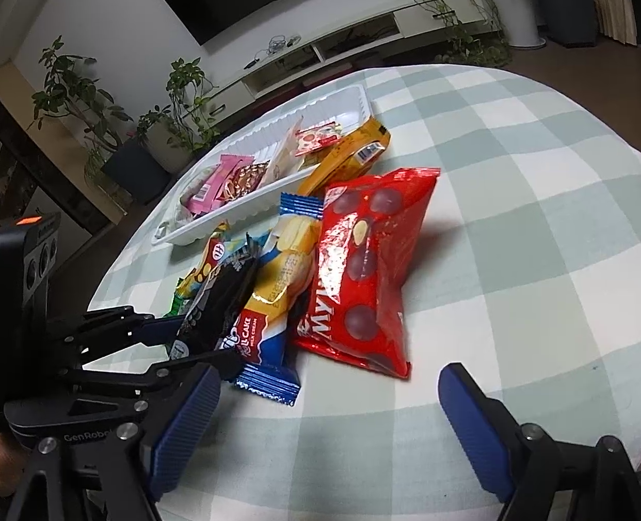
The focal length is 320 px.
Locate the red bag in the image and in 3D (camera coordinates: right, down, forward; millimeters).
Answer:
(368,274), at (23, 7, 151)

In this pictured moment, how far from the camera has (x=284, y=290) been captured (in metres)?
0.18

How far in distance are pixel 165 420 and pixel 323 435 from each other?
0.10m

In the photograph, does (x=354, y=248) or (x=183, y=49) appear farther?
(x=183, y=49)

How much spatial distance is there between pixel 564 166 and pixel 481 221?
0.287 feet

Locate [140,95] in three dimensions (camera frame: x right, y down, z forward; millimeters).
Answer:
(-1338, -1248, 1846)

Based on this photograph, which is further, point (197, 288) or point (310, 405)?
point (197, 288)

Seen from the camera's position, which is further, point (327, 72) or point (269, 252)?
point (327, 72)

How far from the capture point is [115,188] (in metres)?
2.40

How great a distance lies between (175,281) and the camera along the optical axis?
31.4 centimetres

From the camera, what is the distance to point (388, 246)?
0.16 m

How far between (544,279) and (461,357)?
0.06 meters

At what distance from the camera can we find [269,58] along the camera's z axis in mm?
1611

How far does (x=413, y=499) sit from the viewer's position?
10.5 cm

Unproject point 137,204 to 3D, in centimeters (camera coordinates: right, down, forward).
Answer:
(-164.4, -52.9, 248.2)

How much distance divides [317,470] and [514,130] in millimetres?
288

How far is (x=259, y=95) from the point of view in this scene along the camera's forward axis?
1.75 m

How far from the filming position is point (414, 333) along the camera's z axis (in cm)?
15.9
